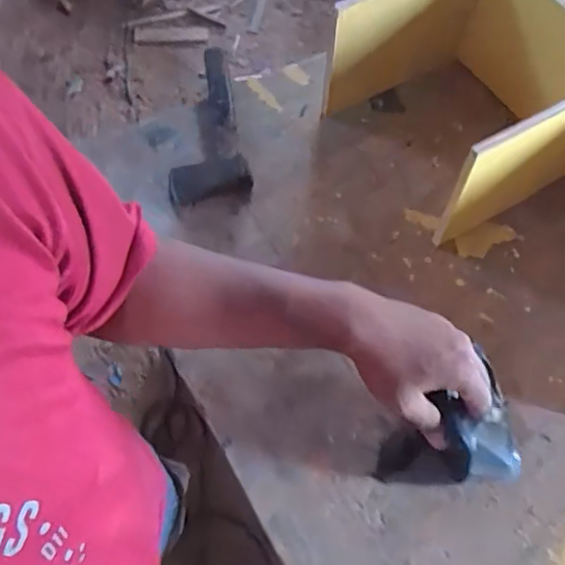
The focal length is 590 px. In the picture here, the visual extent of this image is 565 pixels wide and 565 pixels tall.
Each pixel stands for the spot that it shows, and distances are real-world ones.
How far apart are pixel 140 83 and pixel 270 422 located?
1.829 metres

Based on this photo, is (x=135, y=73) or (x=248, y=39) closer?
(x=135, y=73)

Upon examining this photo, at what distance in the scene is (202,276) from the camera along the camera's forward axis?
49.7 centimetres

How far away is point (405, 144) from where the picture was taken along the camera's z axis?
963mm

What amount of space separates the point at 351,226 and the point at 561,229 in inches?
12.61

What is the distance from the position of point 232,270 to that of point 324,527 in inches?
13.97

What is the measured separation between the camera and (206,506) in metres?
1.458

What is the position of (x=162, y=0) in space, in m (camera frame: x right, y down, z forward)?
(-0.538, -1.265, 2.640)

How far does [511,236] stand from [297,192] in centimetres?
33.2

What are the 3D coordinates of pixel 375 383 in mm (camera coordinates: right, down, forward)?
(77, 84, 486)

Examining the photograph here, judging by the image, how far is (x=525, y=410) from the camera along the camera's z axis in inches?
29.29

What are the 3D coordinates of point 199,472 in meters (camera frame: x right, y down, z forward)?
(-0.210, 0.483, 1.498)

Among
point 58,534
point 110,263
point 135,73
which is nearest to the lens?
point 58,534

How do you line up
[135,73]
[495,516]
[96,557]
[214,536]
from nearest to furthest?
[96,557]
[495,516]
[214,536]
[135,73]

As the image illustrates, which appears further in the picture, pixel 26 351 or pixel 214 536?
pixel 214 536

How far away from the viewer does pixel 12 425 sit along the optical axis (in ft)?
0.889

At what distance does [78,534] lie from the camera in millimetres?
341

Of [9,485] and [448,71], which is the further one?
[448,71]

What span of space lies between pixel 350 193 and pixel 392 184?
0.230ft

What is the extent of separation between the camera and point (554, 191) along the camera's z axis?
0.933 meters

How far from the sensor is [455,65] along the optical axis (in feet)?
3.450

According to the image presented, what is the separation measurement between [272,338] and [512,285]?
0.482 metres

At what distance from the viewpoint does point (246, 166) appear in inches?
35.88
